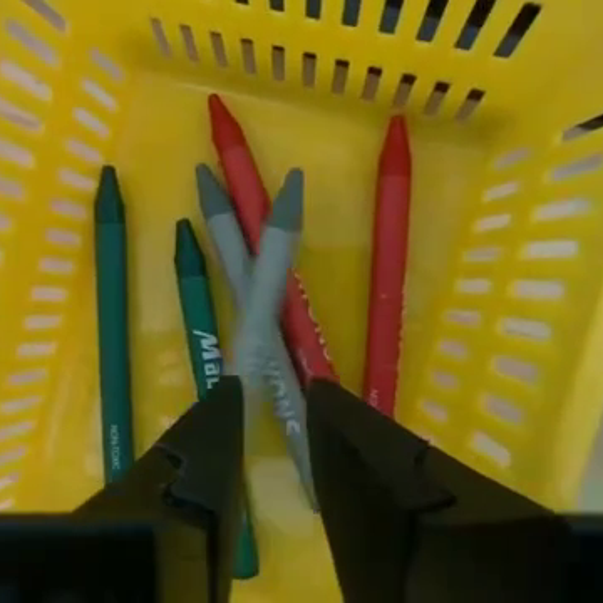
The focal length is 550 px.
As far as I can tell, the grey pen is 13.2 cm from the camera.
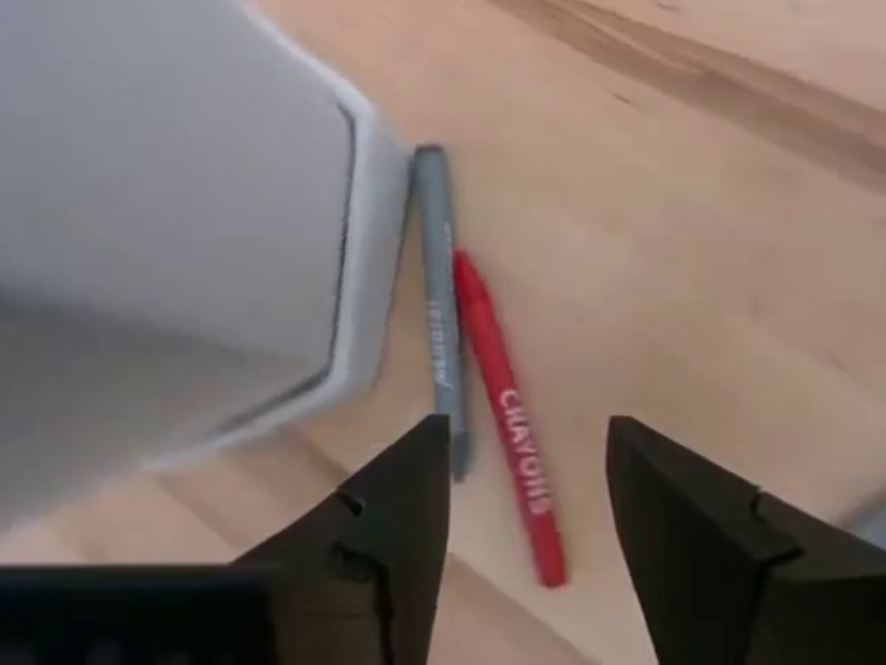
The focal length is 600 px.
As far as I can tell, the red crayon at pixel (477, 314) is 15.3 cm from the camera.
